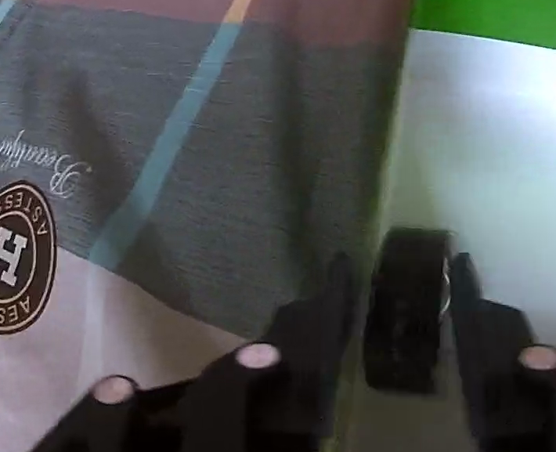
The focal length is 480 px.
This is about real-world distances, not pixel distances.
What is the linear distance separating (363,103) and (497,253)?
0.314 ft

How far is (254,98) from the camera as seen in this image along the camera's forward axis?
0.24 m

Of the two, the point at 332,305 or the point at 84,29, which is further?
the point at 84,29

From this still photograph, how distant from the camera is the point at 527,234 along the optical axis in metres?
0.19

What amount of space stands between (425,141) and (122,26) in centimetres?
20.1

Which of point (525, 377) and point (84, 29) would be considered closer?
point (525, 377)

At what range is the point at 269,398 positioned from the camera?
0.269 feet

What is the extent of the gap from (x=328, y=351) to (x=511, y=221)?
13.9cm

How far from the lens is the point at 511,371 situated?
7.6cm

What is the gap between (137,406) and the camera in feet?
0.26

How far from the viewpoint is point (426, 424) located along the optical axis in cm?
17.1

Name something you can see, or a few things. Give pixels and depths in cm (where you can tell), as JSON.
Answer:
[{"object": "striped bedsheet", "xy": [146, 117], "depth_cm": 24.6}, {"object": "black watch", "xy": [408, 312]}]

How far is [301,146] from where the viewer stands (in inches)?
8.78

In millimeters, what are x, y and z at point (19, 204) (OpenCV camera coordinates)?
(-144, -5, 240)

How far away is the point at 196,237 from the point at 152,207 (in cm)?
2.9

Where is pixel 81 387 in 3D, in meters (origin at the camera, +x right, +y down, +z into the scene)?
(-0.093, 0.076, 0.202)

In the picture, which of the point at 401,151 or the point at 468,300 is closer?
the point at 468,300

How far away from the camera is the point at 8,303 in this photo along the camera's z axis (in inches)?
8.77
